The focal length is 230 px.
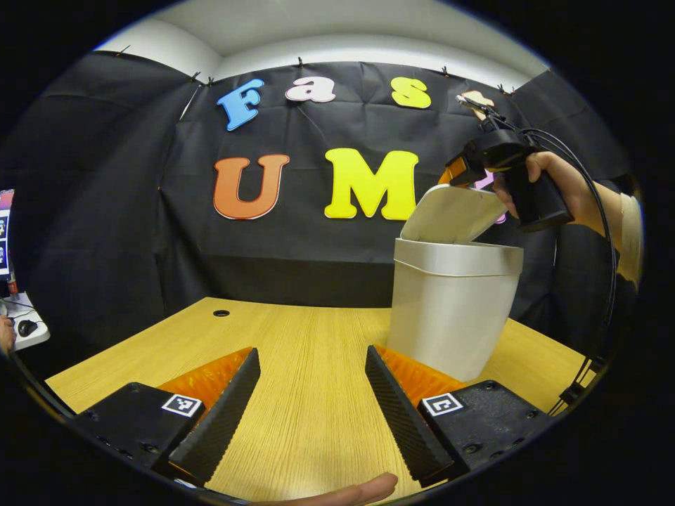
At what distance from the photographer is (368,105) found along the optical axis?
0.762m

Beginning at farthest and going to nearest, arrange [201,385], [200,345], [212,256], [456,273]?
1. [212,256]
2. [200,345]
3. [456,273]
4. [201,385]

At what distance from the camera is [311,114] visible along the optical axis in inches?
29.65

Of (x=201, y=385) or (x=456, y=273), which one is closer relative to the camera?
(x=201, y=385)

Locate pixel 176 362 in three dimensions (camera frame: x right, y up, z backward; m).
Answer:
(-0.290, -0.228, -0.284)

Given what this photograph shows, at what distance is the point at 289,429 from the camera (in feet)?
0.652

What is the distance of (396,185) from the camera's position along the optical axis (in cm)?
75.4

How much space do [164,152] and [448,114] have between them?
1252mm

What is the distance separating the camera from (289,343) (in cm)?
45.2

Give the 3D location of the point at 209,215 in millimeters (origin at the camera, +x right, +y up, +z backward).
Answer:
(-460, 161, -714)

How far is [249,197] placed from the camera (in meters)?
0.734

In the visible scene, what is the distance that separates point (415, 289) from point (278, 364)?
0.288 metres

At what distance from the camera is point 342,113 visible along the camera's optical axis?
75.6 cm

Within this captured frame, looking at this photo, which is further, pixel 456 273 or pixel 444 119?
pixel 444 119

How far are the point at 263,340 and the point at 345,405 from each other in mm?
263

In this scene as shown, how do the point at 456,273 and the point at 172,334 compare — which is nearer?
the point at 456,273

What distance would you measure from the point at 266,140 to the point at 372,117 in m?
0.441

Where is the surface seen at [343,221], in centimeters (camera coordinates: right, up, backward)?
(2.1, 11.9, -74.5)

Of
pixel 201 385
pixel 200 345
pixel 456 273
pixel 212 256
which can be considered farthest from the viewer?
pixel 212 256

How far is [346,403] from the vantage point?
0.266 m

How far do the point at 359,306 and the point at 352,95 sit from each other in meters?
1.002

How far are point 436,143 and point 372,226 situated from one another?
500 mm

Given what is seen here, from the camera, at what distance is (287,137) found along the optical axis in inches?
29.65
